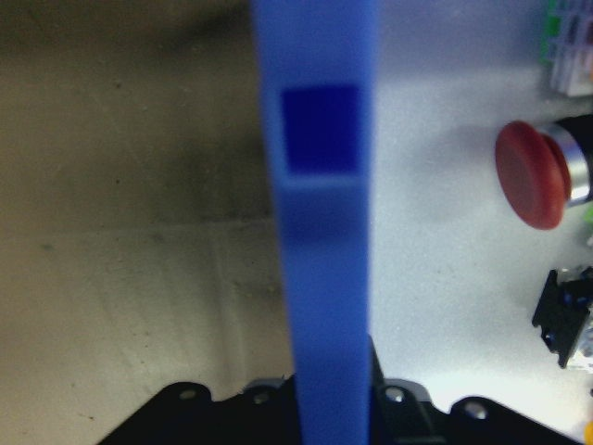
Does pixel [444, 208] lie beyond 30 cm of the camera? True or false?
false
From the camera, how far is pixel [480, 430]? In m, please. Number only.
0.10
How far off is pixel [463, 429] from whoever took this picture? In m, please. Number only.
0.10
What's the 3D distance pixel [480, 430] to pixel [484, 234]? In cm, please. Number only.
12
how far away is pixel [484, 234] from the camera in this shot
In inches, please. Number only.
8
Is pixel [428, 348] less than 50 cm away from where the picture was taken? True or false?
true
